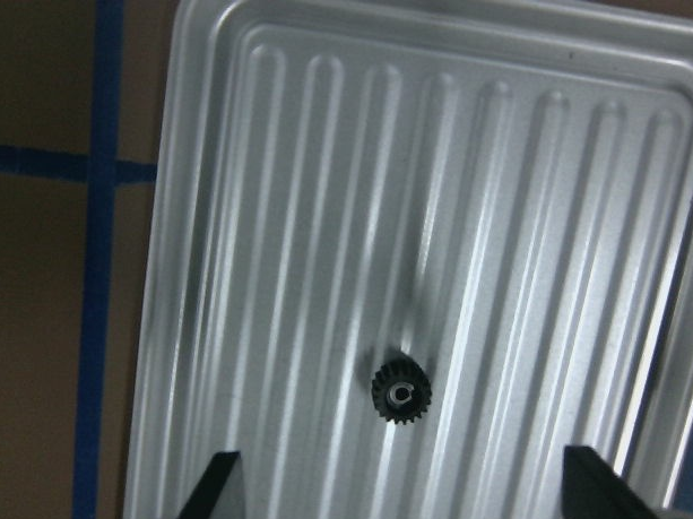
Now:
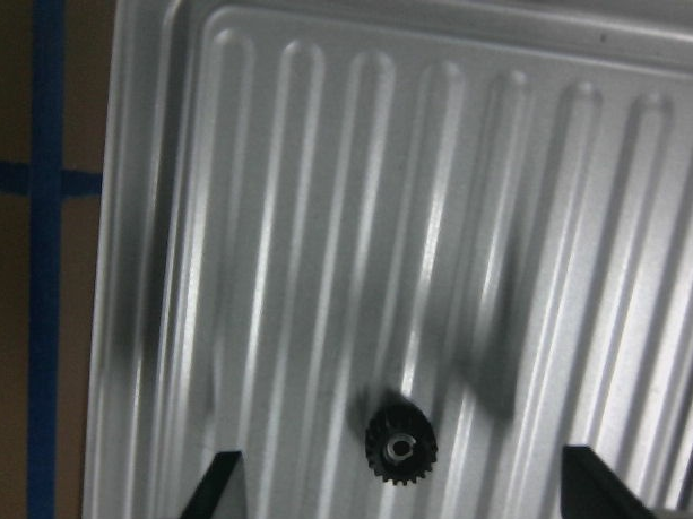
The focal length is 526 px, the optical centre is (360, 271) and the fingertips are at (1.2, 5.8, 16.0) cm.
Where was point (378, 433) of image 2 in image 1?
[383, 380]
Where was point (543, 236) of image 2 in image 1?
[520, 218]
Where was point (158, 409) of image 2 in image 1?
[194, 367]
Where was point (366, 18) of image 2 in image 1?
[378, 37]
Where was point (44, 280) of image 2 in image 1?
[98, 255]
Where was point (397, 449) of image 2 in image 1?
[398, 395]
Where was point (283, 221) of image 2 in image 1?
[305, 204]
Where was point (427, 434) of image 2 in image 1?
[424, 382]
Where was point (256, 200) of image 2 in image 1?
[283, 187]
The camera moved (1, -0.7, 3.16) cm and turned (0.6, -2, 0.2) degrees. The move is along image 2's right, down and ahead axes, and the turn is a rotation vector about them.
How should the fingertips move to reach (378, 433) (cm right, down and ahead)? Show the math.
Match in image 1: (383, 380)
Lens distortion: small
With the camera's turn undone = (383, 380) rotated by (-0.6, 2, -0.2) degrees = (402, 386)
Disparity in y = 386 - 433 = -47 px
Pixels from centre = 386 - 271 = 115 px
Depth = (focal length * move down - pixels from centre * move ahead) / disparity = (526 * (-0.7) - 115 * 3.16) / (-47) = (-368.2 - 363.4) / (-47) = -731.6 / (-47) = 15.6 cm
Right of the camera = (x - centre x) * depth / focal length = (378 - 360) * 15.6 / 526 = 0.5 cm
Down from the camera = (y - centre y) * depth / focal length = (433 - 271) * 15.6 / 526 = 4.8 cm
From the fingertips = (right, down, depth) - fingertips = (0.5, 4.8, 15.6) - (1.2, 5.8, 16.0) = (-0.7, -1.0, -0.4) cm
Between the fingers? maybe
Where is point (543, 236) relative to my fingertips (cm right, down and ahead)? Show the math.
Match in image 1: (520, 218)
Lens distortion: small
With the camera's turn undone = (520, 218) rotated by (-0.6, 2, -0.2) degrees = (540, 222)
Disparity in y = 222 - 236 = -14 px
Pixels from centre = 222 - 271 = -49 px
Depth = (focal length * move down - pixels from centre * move ahead) / disparity = (526 * (-0.7) - (-49) * 3.16) / (-14) = (-368.2 - (-154.84)) / (-14) = -213.36 / (-14) = 15.2 cm
Right of the camera = (x - centre x) * depth / focal length = (543 - 360) * 15.2 / 526 = 5.3 cm
Down from the camera = (y - centre y) * depth / focal length = (236 - 271) * 15.2 / 526 = -1.0 cm
From the fingertips = (right, down, depth) - fingertips = (5.3, -1.0, 15.2) - (1.2, 5.8, 16.0) = (4.1, -6.8, -0.8) cm
Between the fingers? no
